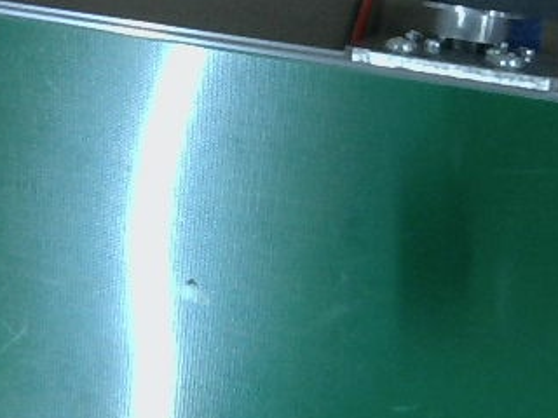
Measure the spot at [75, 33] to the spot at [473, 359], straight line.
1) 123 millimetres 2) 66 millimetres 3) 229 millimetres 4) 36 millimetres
1)
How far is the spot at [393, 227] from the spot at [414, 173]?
14 millimetres
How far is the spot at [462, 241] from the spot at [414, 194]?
15 millimetres
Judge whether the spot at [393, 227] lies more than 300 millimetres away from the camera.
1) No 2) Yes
1)
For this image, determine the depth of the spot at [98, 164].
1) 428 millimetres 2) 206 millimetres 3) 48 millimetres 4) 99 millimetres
2)
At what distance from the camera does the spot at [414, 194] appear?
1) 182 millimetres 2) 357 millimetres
1)
